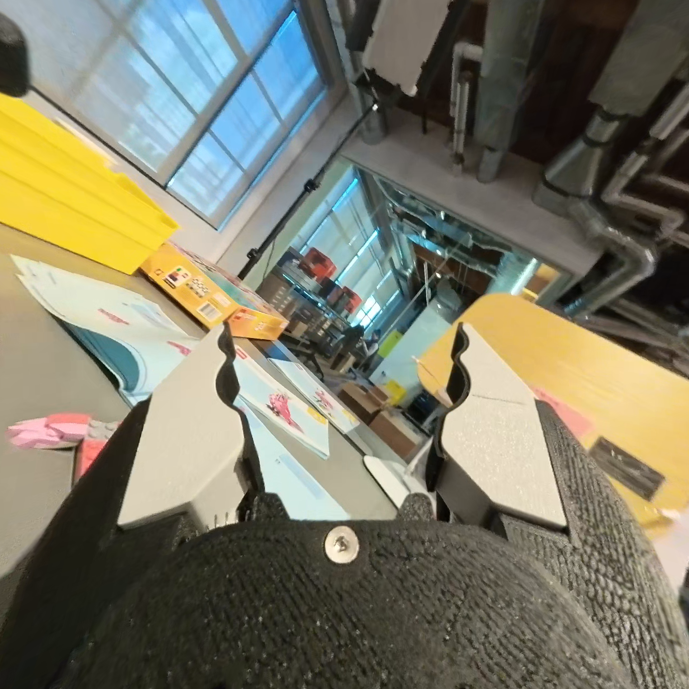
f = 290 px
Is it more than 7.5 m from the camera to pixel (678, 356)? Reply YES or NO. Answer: NO
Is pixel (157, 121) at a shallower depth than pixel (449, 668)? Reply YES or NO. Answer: NO
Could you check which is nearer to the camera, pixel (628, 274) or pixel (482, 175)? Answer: pixel (628, 274)
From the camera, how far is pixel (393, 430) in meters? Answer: ~2.83 m
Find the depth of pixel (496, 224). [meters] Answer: ~2.77 m
